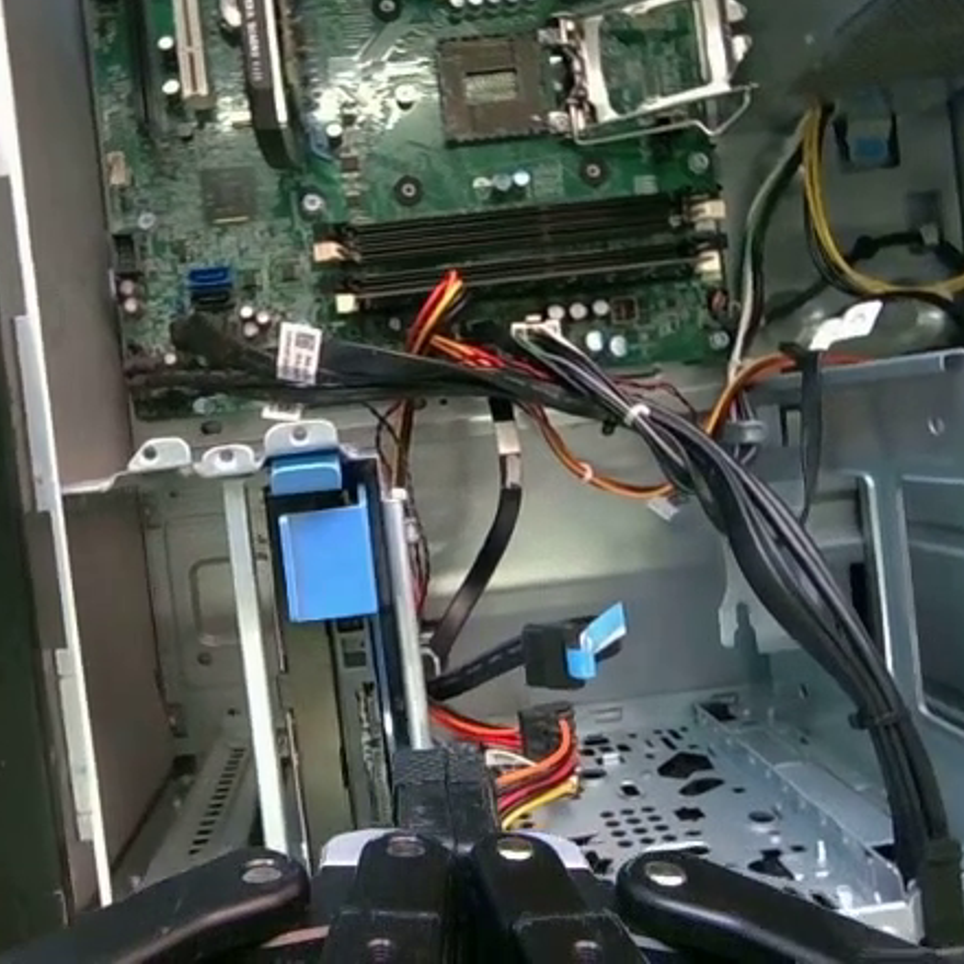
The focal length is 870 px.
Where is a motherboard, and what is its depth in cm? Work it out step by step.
Pixel: (356, 108)
Opposite edges: (103, 167), (726, 106)
Apparent size = sqrt((726 - 103)^2 + (167 - 106)^2) = 626 px
Real size: about 24.3 cm
Distance from the camera = focal length * real size / apparent size = 870 * 24.3 / 626 = 33.8 cm
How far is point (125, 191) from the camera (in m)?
0.345
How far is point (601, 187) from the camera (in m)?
0.350
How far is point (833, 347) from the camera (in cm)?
27.6
